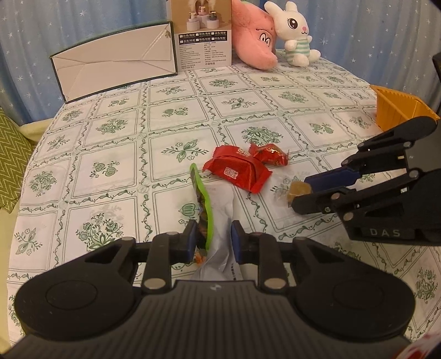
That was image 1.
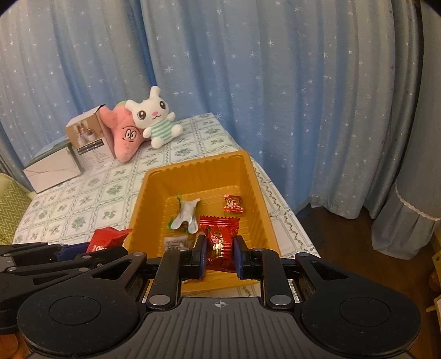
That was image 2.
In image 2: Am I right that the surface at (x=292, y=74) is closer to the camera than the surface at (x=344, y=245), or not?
Yep
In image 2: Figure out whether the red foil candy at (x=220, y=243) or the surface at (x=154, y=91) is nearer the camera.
The red foil candy at (x=220, y=243)
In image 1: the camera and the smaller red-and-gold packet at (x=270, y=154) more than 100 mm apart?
Yep
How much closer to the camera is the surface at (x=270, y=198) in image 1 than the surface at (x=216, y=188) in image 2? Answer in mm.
238 mm
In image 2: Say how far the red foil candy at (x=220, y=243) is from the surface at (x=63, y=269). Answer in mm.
108 mm
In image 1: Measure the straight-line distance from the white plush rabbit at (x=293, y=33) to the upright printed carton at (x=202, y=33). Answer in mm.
223 mm
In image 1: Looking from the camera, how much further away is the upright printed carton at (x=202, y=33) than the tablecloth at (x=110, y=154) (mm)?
133 mm
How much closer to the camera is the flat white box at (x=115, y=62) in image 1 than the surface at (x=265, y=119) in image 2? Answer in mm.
514 mm
